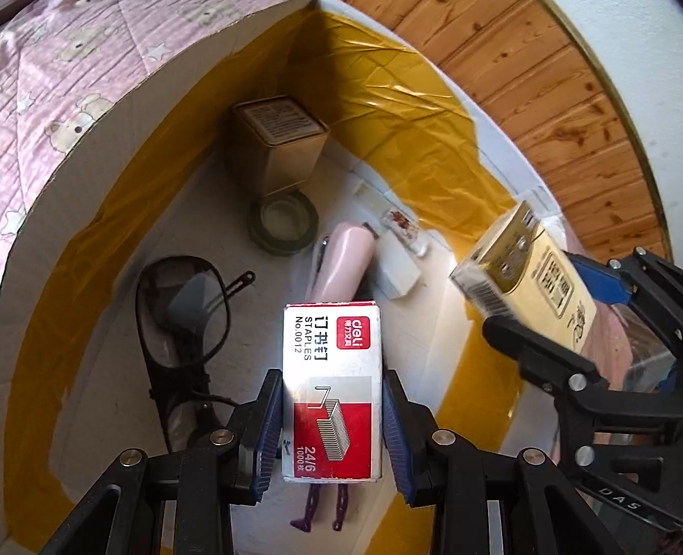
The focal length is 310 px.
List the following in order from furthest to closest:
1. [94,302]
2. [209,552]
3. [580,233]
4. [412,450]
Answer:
1. [580,233]
2. [94,302]
3. [412,450]
4. [209,552]

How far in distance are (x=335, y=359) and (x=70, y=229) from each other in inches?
4.16

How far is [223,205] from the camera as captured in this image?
18.9 cm

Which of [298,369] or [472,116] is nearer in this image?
[298,369]

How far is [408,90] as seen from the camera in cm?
16.2

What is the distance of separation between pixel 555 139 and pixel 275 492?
60.2cm

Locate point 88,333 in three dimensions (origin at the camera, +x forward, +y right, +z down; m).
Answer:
(0.112, -0.122, 0.025)

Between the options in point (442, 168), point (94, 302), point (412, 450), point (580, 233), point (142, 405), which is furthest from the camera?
point (580, 233)

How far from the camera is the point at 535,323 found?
107mm

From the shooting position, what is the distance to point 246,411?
0.290 feet

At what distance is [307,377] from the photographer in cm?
11.0

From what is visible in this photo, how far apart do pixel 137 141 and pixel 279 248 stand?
118 millimetres

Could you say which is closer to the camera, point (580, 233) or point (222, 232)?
point (222, 232)

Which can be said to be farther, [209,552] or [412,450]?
[412,450]

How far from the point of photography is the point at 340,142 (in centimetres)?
22.1

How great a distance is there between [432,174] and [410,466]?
200 millimetres

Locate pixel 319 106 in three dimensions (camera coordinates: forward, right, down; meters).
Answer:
(0.196, -0.014, -0.121)

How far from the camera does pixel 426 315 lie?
0.251 meters

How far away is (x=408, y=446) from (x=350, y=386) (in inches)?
1.47

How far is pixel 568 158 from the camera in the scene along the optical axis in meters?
0.411

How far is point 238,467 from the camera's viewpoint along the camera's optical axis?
6.7 centimetres

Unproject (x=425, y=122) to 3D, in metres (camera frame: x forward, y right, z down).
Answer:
(0.179, 0.055, -0.101)

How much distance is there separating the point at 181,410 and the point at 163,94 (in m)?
0.156
